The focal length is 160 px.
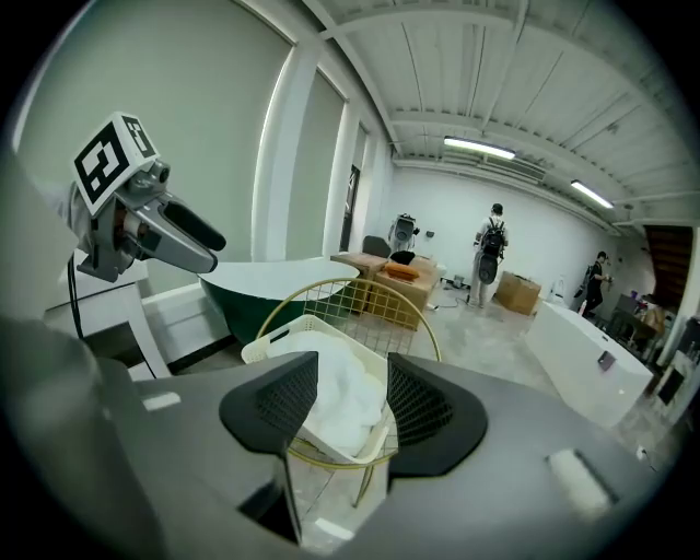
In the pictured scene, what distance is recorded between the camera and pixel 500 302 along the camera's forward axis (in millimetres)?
2560

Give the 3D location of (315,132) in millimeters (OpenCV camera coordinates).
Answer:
(-350, -1417, 1339)

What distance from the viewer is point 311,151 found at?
138.9cm

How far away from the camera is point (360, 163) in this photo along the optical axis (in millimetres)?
2379

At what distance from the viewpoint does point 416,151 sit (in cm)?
295.4

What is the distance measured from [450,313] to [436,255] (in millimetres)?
1753

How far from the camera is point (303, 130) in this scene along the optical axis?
120.7 cm

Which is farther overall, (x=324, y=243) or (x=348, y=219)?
(x=348, y=219)

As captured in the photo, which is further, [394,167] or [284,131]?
[394,167]

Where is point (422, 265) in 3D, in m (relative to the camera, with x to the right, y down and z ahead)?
(0.823, -0.105, 1.799)

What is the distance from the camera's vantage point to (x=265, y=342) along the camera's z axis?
37.7 centimetres

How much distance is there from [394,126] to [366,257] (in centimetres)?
235.4

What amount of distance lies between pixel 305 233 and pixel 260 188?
2.322ft

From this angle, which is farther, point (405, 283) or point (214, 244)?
point (405, 283)

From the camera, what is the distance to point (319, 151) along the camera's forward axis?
4.898 ft

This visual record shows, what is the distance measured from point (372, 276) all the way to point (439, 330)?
3.010ft

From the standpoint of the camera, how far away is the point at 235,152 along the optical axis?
829 mm
